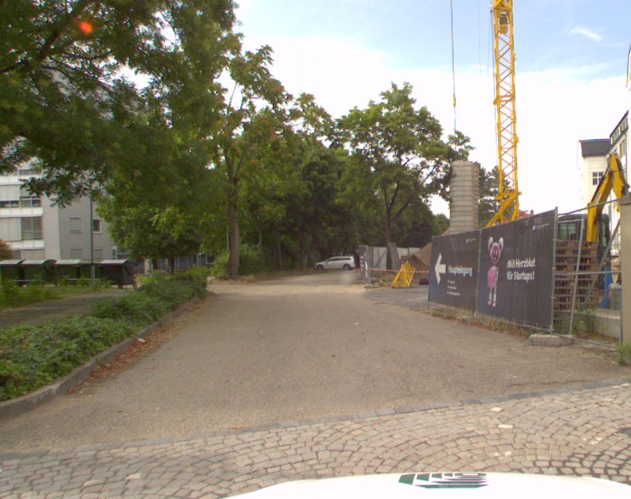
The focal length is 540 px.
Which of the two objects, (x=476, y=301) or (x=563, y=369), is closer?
(x=563, y=369)

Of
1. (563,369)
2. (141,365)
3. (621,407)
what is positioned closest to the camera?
(621,407)

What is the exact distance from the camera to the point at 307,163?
42632 mm

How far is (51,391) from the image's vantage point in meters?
6.05

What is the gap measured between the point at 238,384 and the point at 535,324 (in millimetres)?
4615

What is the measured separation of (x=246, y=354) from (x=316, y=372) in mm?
1931

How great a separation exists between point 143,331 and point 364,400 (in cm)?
621

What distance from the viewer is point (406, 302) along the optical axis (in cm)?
1761

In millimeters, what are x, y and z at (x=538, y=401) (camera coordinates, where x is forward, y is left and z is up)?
(4788, -2155, -1449)

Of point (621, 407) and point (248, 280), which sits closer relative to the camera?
point (621, 407)

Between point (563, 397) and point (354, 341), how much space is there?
4739 millimetres

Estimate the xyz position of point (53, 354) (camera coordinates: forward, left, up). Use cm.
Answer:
(654, 270, -114)

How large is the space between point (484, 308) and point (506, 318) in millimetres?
1195

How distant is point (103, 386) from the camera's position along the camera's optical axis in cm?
675

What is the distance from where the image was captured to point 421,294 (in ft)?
68.0

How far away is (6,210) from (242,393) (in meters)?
60.1

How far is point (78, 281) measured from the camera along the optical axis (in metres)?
28.0

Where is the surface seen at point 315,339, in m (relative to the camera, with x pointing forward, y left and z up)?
(9.82, -0.10, -1.60)

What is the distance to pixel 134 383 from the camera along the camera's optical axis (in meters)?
6.90

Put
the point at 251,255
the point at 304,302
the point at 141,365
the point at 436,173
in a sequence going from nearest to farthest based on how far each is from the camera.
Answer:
the point at 141,365
the point at 304,302
the point at 436,173
the point at 251,255

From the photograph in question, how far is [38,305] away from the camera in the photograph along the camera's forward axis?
17902 millimetres

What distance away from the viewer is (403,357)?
24.8 feet

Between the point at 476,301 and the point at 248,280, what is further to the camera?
the point at 248,280
